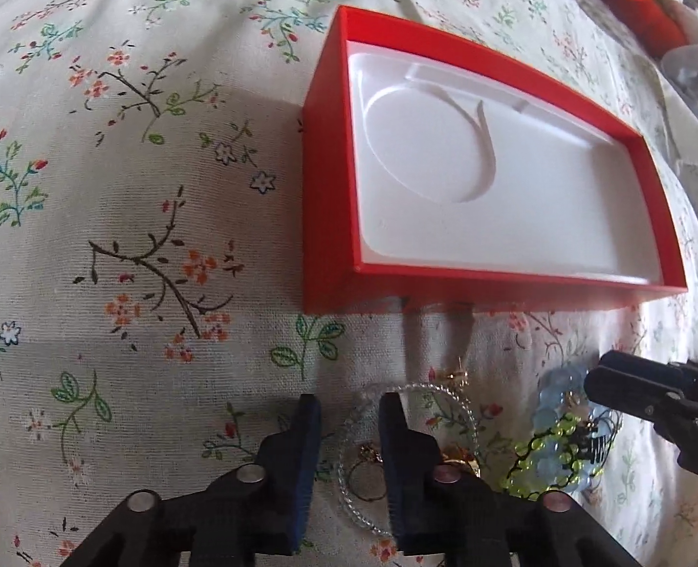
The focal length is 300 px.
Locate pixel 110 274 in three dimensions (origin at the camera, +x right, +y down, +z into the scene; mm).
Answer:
(-78, -4, 98)

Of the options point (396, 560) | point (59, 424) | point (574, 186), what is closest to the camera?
point (59, 424)

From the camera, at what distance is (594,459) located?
0.134 m

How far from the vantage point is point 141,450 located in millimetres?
92

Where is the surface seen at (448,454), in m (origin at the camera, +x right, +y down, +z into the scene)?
(0.041, 0.069, 0.129)

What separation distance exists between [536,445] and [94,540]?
0.512 feet

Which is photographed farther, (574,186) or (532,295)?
(574,186)

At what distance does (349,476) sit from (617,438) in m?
0.172

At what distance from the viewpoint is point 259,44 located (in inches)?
5.42

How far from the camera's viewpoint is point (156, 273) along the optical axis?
10.4 centimetres

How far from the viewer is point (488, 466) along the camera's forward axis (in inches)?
5.16

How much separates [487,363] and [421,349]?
0.105ft

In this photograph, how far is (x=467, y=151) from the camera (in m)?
0.121

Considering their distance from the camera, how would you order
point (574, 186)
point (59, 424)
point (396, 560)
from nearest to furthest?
1. point (59, 424)
2. point (396, 560)
3. point (574, 186)

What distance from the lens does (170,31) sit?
129mm

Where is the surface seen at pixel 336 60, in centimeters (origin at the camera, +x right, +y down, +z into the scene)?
(-0.4, -6.5, 9.0)

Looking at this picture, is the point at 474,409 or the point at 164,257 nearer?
the point at 164,257

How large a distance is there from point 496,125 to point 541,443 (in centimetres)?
13.4

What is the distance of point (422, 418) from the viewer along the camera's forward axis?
0.428ft

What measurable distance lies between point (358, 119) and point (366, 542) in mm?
149

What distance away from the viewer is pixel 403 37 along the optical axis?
10.5 cm

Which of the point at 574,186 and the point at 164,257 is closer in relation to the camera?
the point at 164,257
